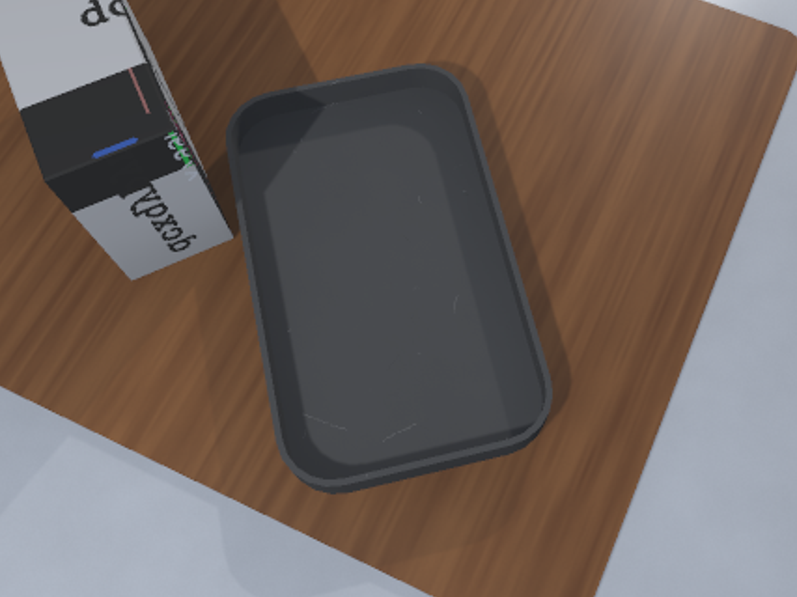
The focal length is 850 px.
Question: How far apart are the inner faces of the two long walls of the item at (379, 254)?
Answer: roughly 9.6cm

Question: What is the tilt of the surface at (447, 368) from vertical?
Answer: roughly 90°

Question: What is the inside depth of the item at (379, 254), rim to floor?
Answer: roughly 1.3cm

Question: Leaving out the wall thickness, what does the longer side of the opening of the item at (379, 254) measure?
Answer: roughly 16.3cm

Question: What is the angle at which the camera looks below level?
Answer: roughly 67°

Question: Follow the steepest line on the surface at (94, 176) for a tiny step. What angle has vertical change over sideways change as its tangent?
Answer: roughly 90°

